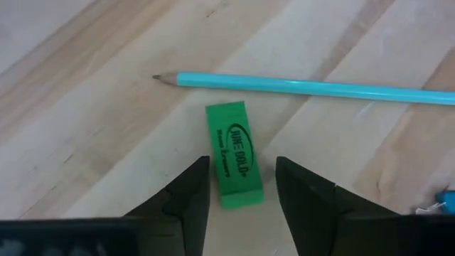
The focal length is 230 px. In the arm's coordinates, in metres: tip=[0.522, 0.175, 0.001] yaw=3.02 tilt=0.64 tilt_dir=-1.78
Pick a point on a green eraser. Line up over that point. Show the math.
Green eraser: at (234, 165)
Where the gripper would land: (249, 165)
Gap right in the picture ≈ -0.007 m
Gap up in the picture ≈ 0.000 m
Picture right, in the arm's axes = (cos(yaw), sin(yaw)) = (cos(3.02), sin(3.02)) = (-0.993, 0.121)
Picture up, in the arm's axes = (-sin(yaw), cos(yaw)) = (-0.121, -0.993)
Move = gap right * picture right + gap up * picture up = -0.007 * (-0.993, 0.121) + 0.000 * (-0.121, -0.993) = (0.007, -0.001) m
Goal = tip + move = (0.522, 0.175) + (0.007, -0.001) = (0.529, 0.174) m
Distance to move = sqrt(0.007^2 + (-0.001)^2) = 0.007 m
Lined up before the move (within 0.02 m)? 0.007 < 0.02, so yes
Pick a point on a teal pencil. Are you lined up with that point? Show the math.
Teal pencil: at (306, 87)
Where the gripper would land: (249, 165)
Gap right in the picture ≈ 0.030 m
Gap up in the picture ≈ 0.039 m
Picture right, in the arm's axes = (cos(yaw), sin(yaw)) = (cos(3.02), sin(3.02)) = (-0.993, 0.121)
Picture up, in the arm's axes = (-sin(yaw), cos(yaw)) = (-0.121, -0.993)
Move = gap right * picture right + gap up * picture up = 0.030 * (-0.993, 0.121) + 0.039 * (-0.121, -0.993) = (-0.035, -0.035) m
Goal = tip + move = (0.522, 0.175) + (-0.035, -0.035) = (0.487, 0.140) m
Distance to move = sqrt((-0.035)^2 + (-0.035)^2) = 0.049 m
Lined up (within 0.02 m)? 0.049 >= 0.02, so no
